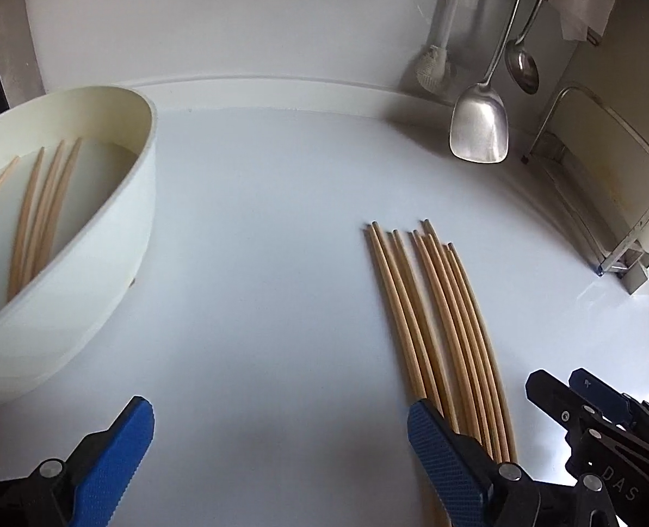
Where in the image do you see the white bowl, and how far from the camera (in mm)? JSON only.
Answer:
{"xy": [26, 293], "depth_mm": 88}

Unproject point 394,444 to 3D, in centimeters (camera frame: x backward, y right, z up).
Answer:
(-15.9, 4.1, -9.5)

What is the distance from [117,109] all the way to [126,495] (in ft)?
0.917

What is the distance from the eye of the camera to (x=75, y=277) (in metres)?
0.114

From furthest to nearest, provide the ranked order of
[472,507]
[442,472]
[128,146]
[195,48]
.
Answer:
[195,48] > [128,146] > [442,472] > [472,507]

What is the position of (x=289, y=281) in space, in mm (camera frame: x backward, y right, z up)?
(-213, -22, -12)

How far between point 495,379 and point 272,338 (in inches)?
5.89

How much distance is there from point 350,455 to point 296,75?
385mm

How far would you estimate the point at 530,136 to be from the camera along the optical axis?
0.428 meters

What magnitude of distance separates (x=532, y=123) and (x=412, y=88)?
21.3 centimetres

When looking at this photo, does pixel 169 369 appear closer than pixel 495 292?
Yes

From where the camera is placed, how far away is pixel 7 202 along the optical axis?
185 mm

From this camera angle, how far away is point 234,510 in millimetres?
122

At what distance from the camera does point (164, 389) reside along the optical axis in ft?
0.502

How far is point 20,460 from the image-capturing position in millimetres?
101

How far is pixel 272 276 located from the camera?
0.213 m

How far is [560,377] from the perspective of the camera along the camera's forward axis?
8.22 inches

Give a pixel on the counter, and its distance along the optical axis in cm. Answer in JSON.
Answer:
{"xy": [271, 283], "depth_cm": 21.0}

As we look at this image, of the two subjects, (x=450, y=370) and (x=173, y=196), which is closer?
(x=450, y=370)
